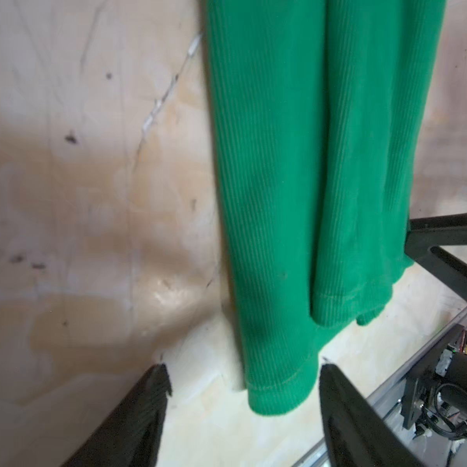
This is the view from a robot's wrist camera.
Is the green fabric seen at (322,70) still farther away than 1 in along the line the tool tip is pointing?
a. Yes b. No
a
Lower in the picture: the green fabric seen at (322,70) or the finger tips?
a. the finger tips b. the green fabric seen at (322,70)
a
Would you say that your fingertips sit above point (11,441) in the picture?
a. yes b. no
a
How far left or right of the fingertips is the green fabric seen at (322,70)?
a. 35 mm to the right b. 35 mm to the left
a
